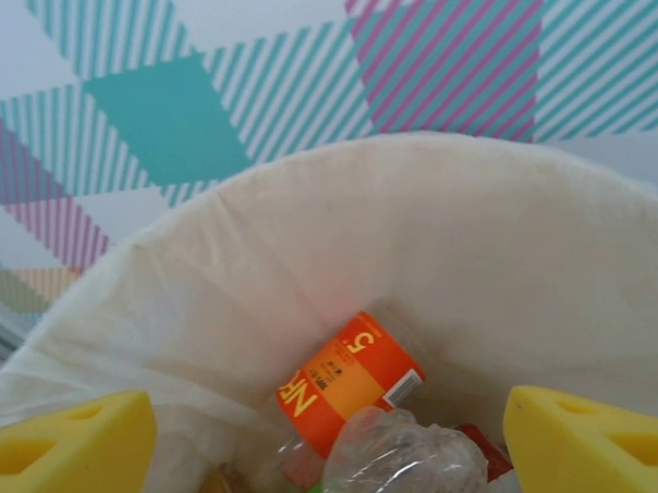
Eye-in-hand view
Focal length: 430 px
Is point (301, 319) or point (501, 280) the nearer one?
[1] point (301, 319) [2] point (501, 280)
2
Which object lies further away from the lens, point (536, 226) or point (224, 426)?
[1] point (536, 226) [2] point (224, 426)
2
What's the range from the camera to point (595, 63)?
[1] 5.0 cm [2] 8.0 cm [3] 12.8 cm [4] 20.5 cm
4
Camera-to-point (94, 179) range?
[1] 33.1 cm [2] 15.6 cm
1
